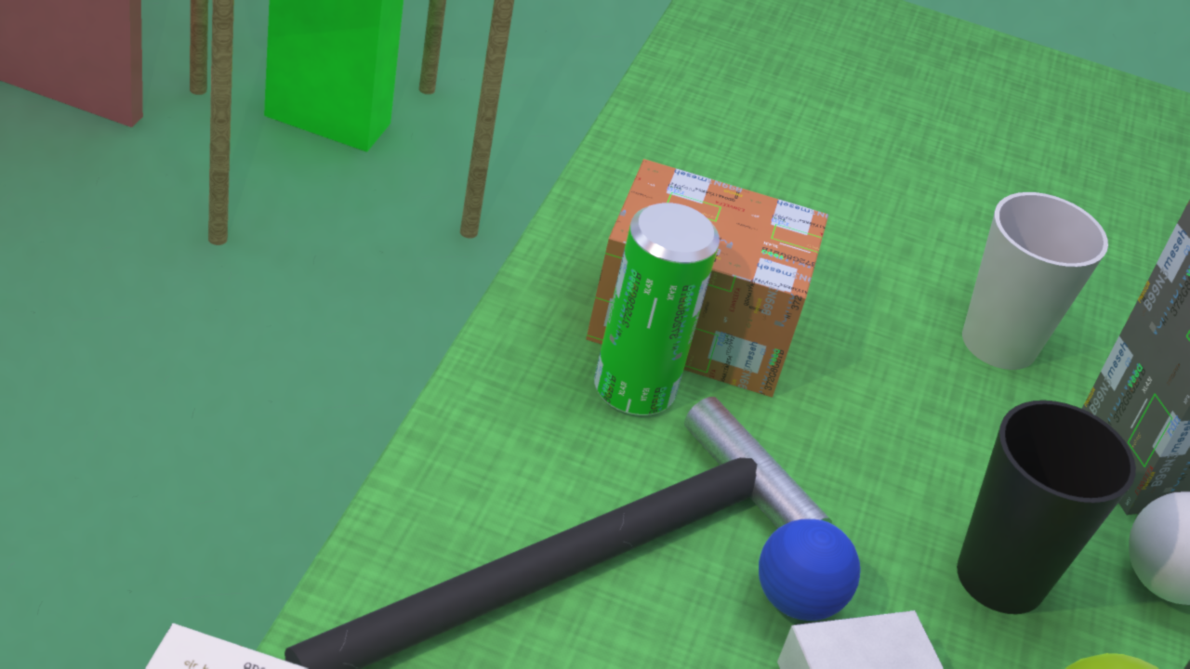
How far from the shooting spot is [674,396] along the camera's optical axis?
3.441 ft

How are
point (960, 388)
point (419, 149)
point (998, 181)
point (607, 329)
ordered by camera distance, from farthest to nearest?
point (419, 149) > point (998, 181) > point (960, 388) > point (607, 329)

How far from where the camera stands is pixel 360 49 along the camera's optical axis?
2.57 m

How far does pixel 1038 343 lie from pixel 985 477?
0.21 meters

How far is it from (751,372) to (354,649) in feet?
1.11

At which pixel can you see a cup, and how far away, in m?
[1029,282], 1.079 m

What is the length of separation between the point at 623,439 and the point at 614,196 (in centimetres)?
24.4

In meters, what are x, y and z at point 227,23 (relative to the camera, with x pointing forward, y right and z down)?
(2.213, -0.487, -0.412)

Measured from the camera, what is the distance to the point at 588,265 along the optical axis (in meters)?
1.15

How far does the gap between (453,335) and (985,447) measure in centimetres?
140.7

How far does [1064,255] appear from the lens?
1129 mm

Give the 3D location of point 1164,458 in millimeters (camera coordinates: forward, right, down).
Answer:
(1020, 347, 76)

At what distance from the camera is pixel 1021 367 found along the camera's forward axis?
3.743 ft

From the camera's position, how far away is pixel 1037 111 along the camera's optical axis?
1391 mm

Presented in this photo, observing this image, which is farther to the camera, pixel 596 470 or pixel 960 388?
pixel 960 388

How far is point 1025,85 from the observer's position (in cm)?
141.9

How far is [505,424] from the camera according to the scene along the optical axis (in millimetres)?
1021

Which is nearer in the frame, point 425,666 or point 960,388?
point 425,666
